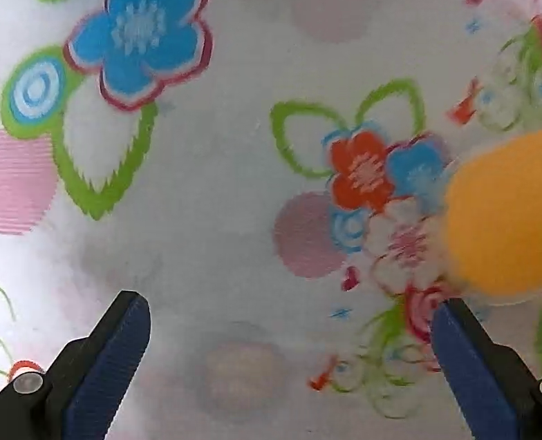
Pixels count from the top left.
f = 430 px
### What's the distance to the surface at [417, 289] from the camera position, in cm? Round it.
approx. 19 centimeters

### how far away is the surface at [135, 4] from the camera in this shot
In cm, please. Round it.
approx. 22 centimeters

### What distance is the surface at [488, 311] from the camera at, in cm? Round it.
approx. 18 centimeters

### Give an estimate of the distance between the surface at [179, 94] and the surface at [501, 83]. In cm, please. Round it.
approx. 18 centimeters

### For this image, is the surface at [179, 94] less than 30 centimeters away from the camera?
yep

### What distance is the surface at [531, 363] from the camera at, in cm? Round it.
approx. 18 centimeters

